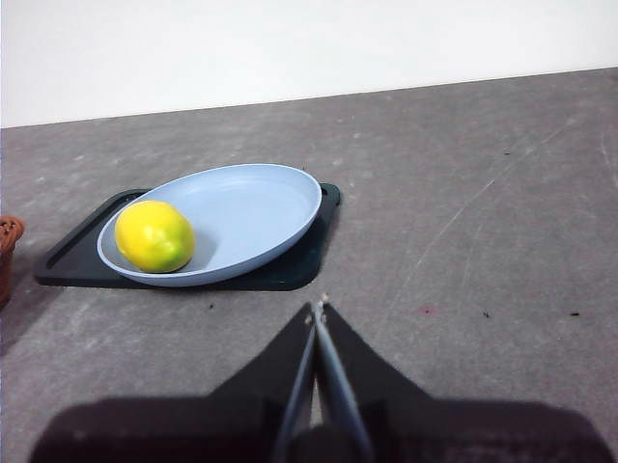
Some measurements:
Q1. Depth of the spot at (113,158) from the viewer? Tell me briefly.
A1. 65.0cm or so.

Q2. Depth of the spot at (199,118) from the viewer? Tell me briefly.
A2. 76.4cm or so.

Q3. Depth of the spot at (281,73) from the viewer? Tell me briefly.
A3. 75.7cm or so.

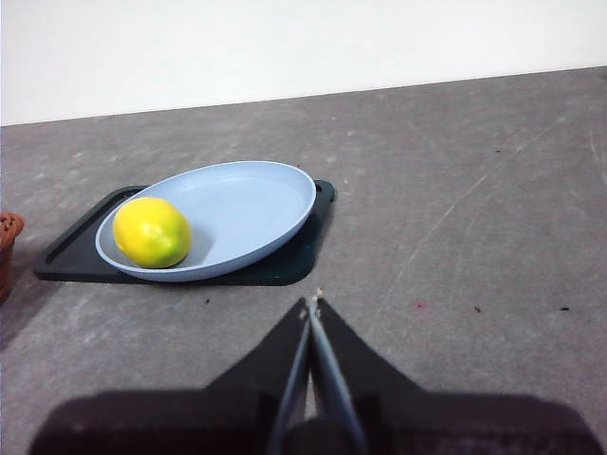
Q4. Depth of the spot at (71,308) from the viewer? Tell me briefly.
A4. 35.0cm or so.

Q5. Depth of the spot at (82,439) from the viewer? Tell me briefly.
A5. 5.3cm or so.

Q6. Depth of the spot at (316,279) from the viewer? Tell me briefly.
A6. 33.8cm or so.

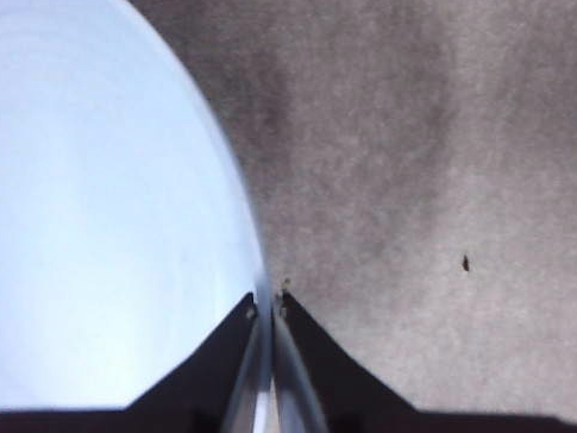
Q7. Depth of the spot at (315,227) from the viewer? Tell me briefly.
A7. 22.0cm or so.

Q8. Depth of the spot at (231,408) from the viewer? Tell me briefly.
A8. 8.3cm or so.

Q9. Depth of the spot at (544,127) from the viewer? Tell me briefly.
A9. 18.6cm or so.

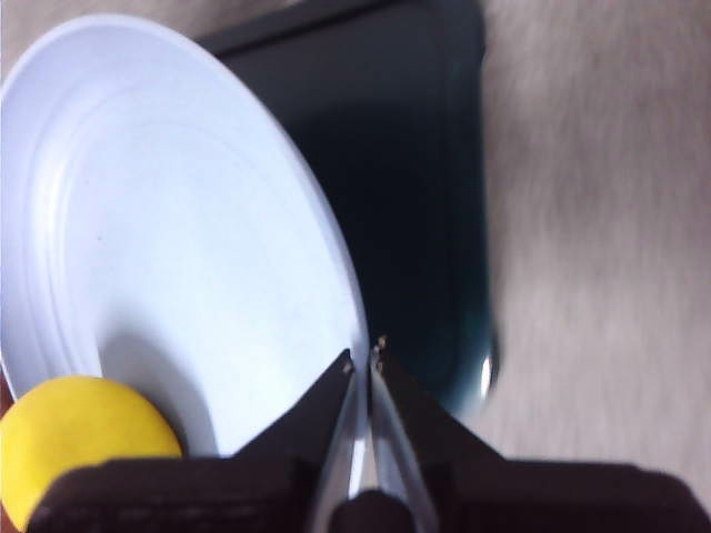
Q10. Depth of the spot at (304,331) from the viewer? Tell me briefly.
A10. 15.6cm or so.

Q11. Depth of the spot at (58,40) from the viewer? Tell me briefly.
A11. 15.8cm or so.

Q12. Depth of the spot at (611,284) from the viewer? Tell me briefly.
A12. 16.3cm or so.

